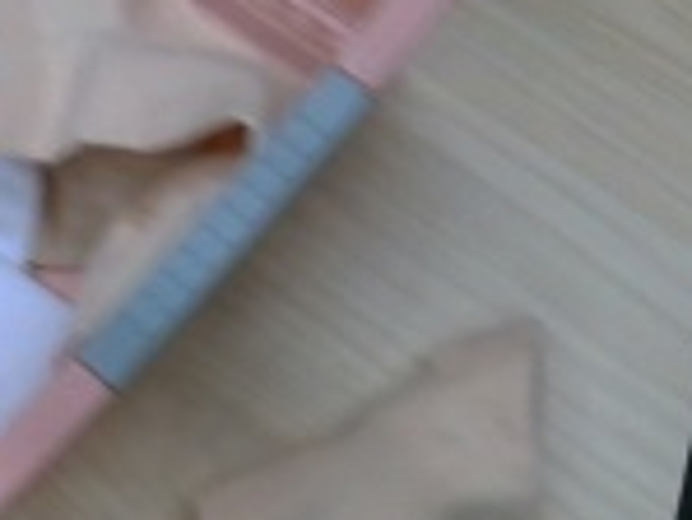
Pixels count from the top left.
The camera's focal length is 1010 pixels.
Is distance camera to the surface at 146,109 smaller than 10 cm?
No

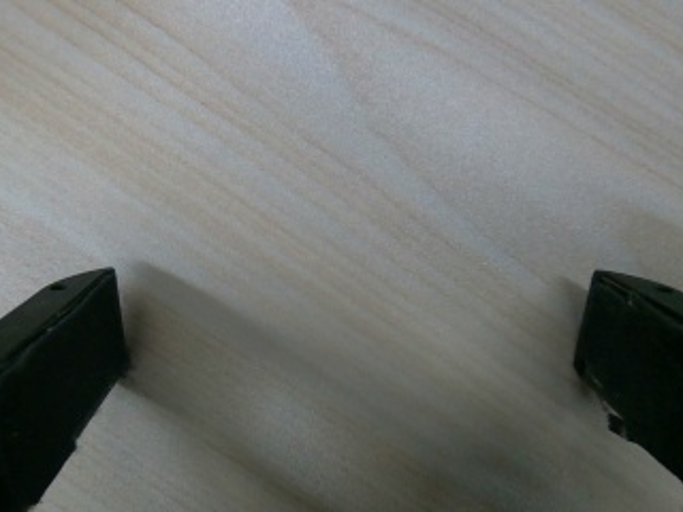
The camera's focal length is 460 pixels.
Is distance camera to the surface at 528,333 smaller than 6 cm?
No

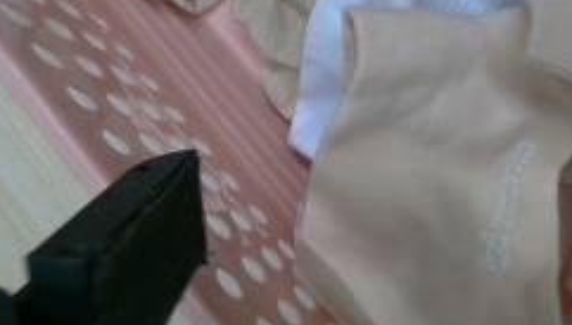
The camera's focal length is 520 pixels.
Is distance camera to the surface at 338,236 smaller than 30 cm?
Yes

